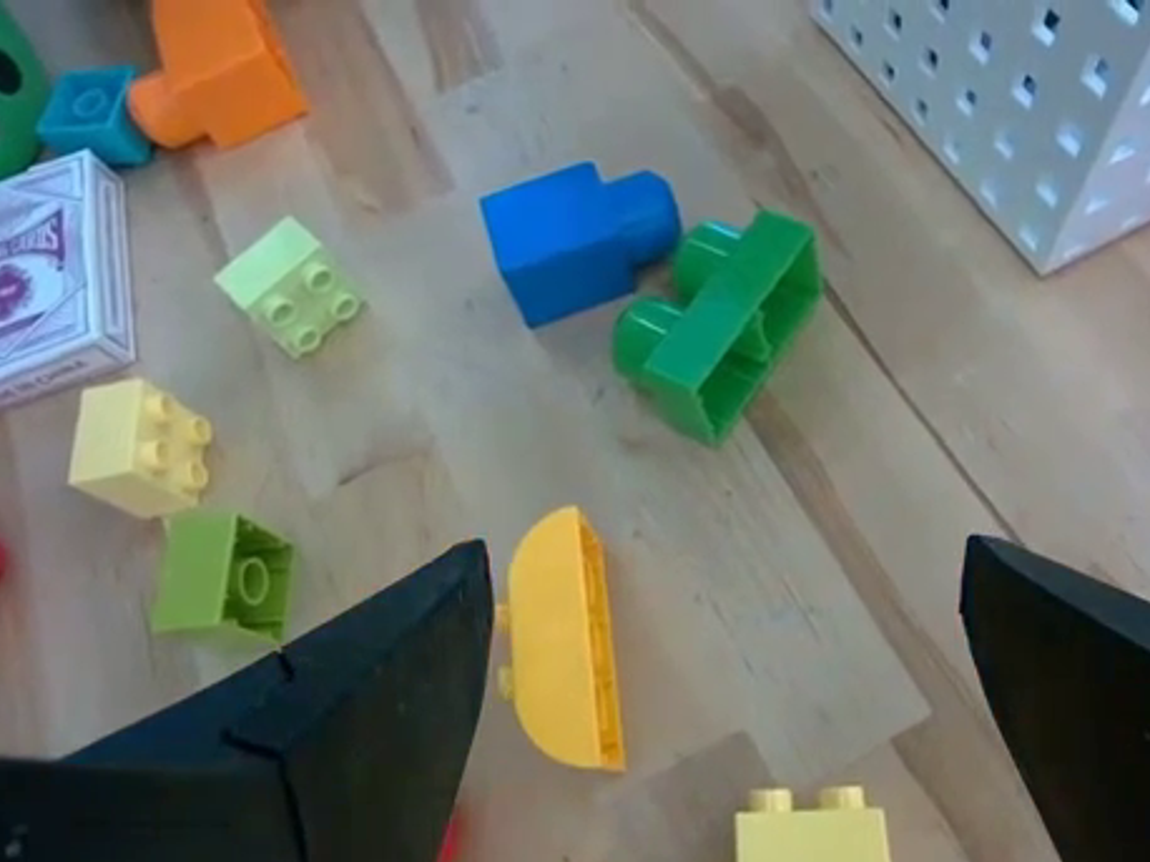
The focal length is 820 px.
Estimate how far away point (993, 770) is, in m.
0.203
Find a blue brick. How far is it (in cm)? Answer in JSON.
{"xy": [576, 240], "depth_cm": 24.7}
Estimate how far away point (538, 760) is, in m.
0.217
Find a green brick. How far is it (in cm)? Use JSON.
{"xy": [724, 322], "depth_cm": 22.7}
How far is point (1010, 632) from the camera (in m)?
0.094
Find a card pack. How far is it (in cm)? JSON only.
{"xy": [18, 282], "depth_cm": 28.6}
